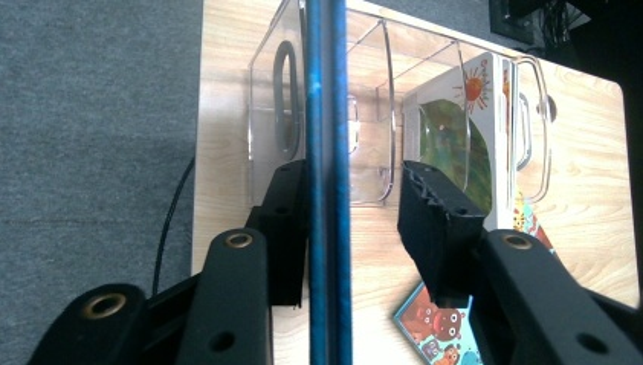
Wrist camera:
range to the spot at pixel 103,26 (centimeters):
86.2
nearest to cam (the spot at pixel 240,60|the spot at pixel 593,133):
spot at pixel 240,60
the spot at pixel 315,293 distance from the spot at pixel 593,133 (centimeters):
73.9
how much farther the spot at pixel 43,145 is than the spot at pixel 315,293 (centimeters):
70.7
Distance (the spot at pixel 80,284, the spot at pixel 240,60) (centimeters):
77.1
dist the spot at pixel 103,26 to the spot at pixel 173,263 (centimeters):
64.8
